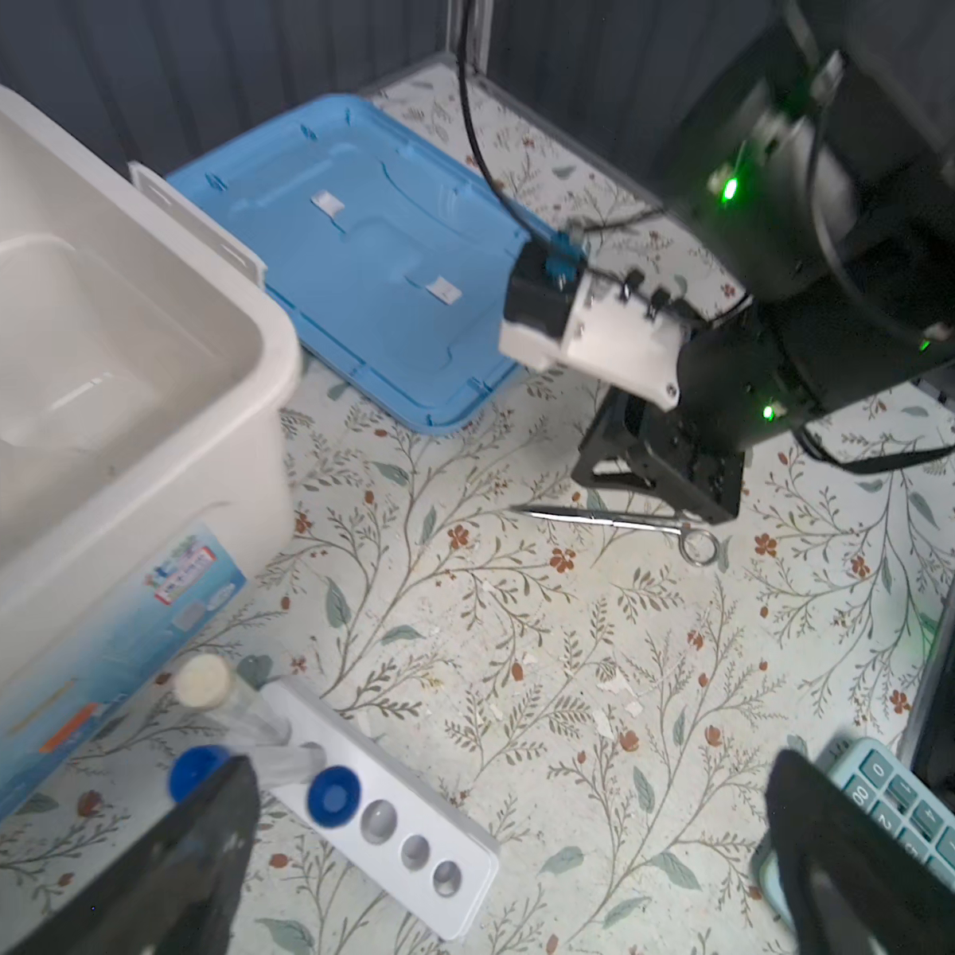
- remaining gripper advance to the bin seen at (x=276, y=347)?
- 15.3 centimeters.
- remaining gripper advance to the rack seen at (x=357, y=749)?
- 12.2 centimeters.
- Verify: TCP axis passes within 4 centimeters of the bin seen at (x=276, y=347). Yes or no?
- No
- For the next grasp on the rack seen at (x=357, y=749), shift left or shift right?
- Left, as far as I can tell.
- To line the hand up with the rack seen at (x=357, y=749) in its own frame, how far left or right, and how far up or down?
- Move 7.4 centimeters left and 14.5 centimeters down.
